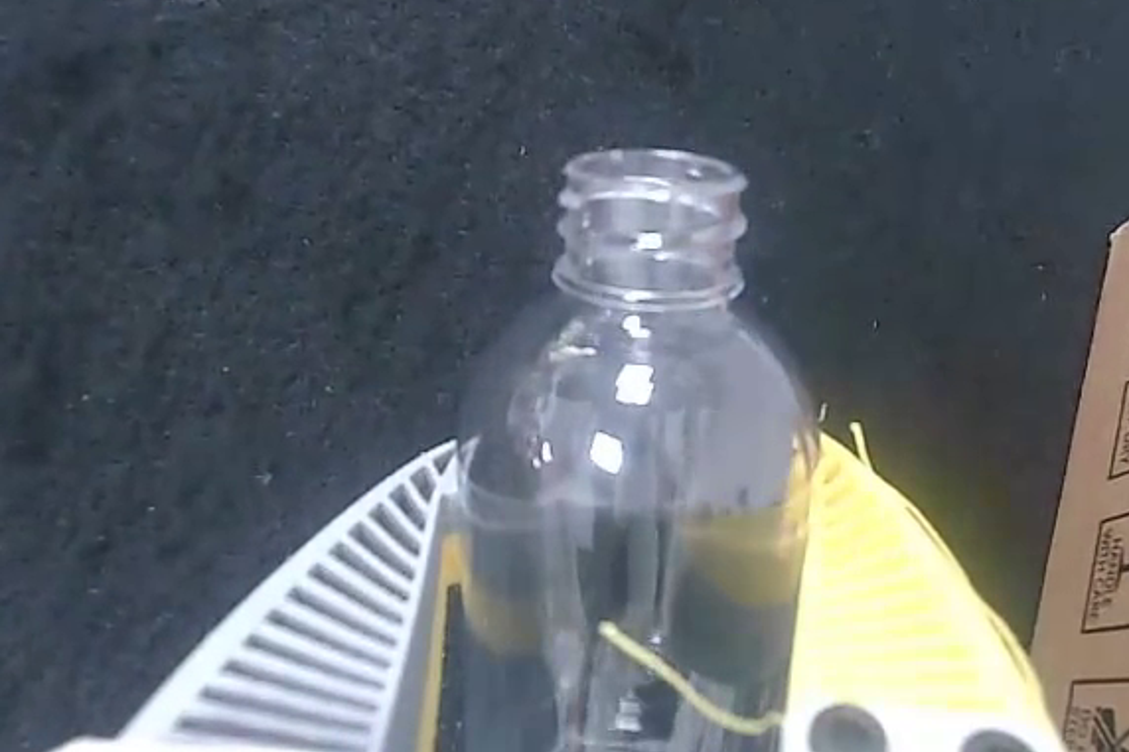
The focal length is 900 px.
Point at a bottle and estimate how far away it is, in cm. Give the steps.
Pixel: (624, 561)
Endpoints: (460, 486), (808, 486)
Size in pixels = 808 − 460 = 348 px
Actual size ≈ 4.3 cm
Distance from the camera = focal length × actual size ÷ size in pixels = 900 × 4.3 ÷ 348 = 11.1 cm
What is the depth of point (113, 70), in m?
0.188
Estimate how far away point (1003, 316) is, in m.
0.204
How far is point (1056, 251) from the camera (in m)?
0.213
